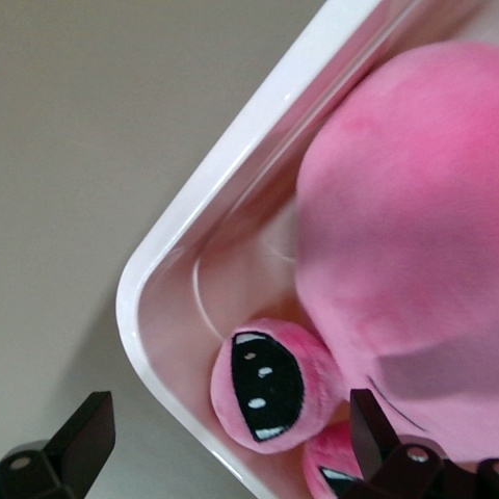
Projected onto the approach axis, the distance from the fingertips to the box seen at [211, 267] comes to eight centimetres.
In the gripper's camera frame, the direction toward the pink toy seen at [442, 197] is up.
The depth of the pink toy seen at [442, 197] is thirteen centimetres.
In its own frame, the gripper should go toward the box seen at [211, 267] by two centimetres left and four centimetres up.
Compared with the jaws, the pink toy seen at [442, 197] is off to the right.
